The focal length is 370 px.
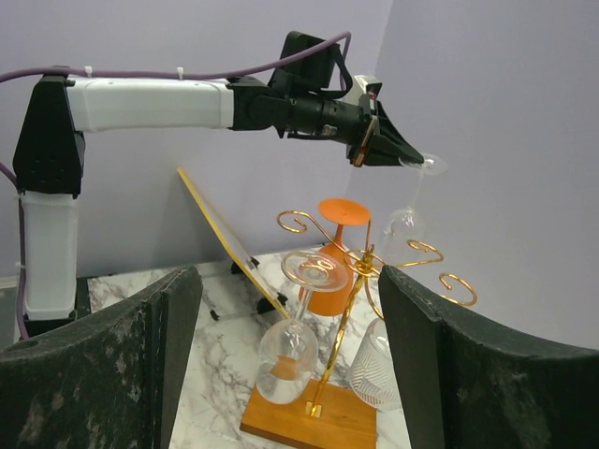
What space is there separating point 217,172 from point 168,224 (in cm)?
17.0

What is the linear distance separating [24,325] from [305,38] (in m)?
0.530

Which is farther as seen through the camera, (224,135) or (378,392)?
(224,135)

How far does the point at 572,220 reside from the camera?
0.625 metres

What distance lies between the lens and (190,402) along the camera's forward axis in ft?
1.929

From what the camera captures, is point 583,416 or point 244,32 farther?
point 244,32

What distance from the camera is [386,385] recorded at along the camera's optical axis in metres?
0.365

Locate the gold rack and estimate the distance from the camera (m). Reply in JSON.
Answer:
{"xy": [342, 329], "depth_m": 0.542}

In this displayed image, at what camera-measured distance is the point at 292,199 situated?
103.4 cm

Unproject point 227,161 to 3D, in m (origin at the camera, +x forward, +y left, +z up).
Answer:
(0.871, 0.177, 0.157)

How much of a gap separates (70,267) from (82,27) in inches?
16.33

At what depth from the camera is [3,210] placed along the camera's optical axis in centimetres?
68.7

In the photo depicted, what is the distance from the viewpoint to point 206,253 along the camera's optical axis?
3.196ft

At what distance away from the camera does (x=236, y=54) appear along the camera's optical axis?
76.0cm

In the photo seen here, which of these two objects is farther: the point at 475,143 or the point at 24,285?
the point at 475,143

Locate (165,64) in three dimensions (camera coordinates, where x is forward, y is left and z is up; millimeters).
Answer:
(699, 264, 314)

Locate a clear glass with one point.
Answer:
[404,225]

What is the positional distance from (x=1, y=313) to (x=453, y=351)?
0.844m

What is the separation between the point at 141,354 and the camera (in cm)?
9.5
